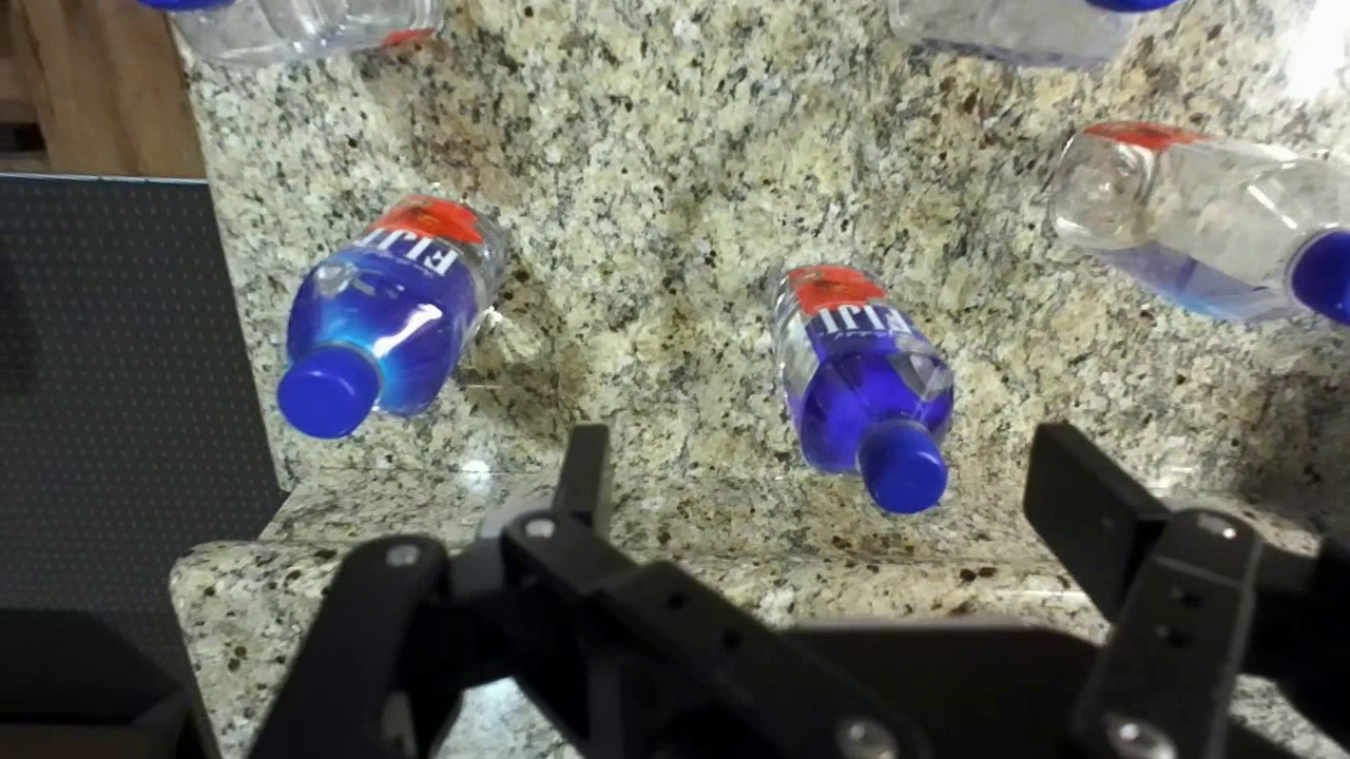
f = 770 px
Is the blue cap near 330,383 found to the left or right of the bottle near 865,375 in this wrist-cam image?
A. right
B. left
B. left
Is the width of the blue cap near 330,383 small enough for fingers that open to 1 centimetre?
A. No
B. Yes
A. No
